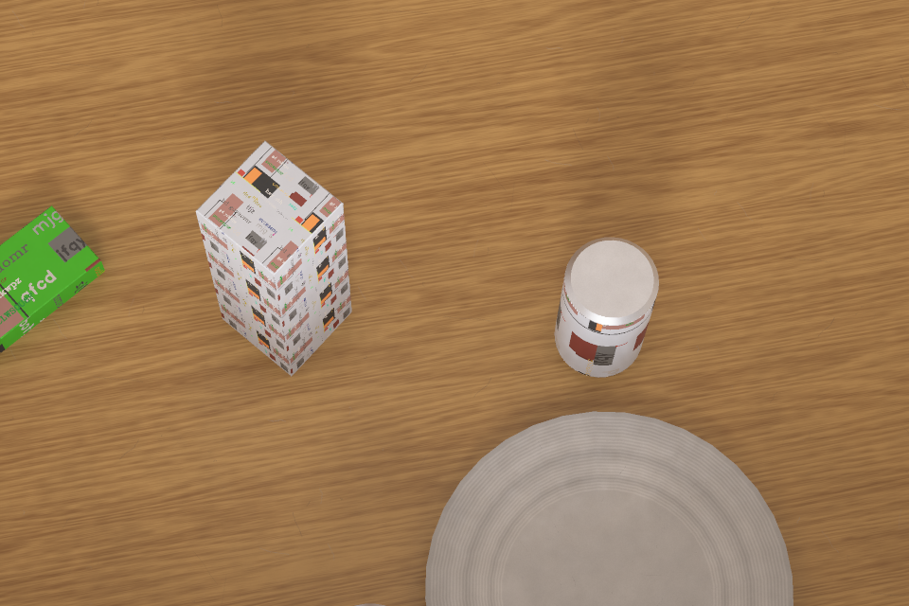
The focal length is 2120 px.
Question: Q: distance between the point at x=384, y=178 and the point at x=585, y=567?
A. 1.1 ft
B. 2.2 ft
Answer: A. 1.1 ft

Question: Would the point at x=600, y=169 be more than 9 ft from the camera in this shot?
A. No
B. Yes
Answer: A. No

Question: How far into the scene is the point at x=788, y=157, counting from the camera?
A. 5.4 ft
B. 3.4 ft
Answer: A. 5.4 ft

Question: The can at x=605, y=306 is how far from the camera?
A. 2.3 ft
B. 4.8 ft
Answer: B. 4.8 ft

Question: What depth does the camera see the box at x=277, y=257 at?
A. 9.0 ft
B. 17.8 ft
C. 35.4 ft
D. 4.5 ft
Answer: D. 4.5 ft

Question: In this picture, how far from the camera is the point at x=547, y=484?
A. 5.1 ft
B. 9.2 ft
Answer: A. 5.1 ft

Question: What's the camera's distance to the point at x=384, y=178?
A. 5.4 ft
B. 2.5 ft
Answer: A. 5.4 ft

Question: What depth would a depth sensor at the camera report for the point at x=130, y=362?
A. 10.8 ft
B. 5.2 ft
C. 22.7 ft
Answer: B. 5.2 ft

